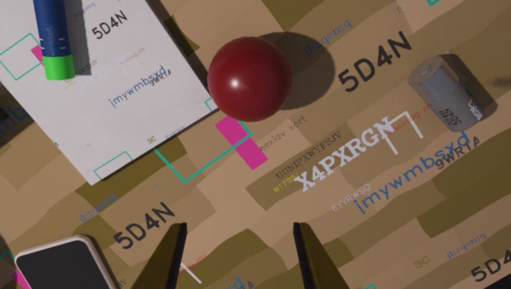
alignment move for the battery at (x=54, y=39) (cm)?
Pointing the fingers straight at the battery at (x=54, y=39) calls for a shift of 13.9 centimetres to the left and 3.5 centimetres up.

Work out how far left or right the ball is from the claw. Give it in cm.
The lateral offset of the ball from the gripper fingertips is 0.7 centimetres to the right.

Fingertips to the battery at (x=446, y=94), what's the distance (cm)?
The gap between the jaw tips and the battery at (x=446, y=94) is about 27.1 centimetres.

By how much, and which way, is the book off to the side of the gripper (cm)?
Taken left-right from the claw, the book is located 10.9 centimetres to the left.

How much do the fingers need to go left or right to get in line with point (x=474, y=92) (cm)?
For the fingers to line up with point (x=474, y=92), the hand should shift 21.0 centimetres to the right.

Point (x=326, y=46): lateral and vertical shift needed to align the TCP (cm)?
To center point (x=326, y=46) on the tool axis, the gripper moves 7.3 centimetres to the right and 2.4 centimetres up.

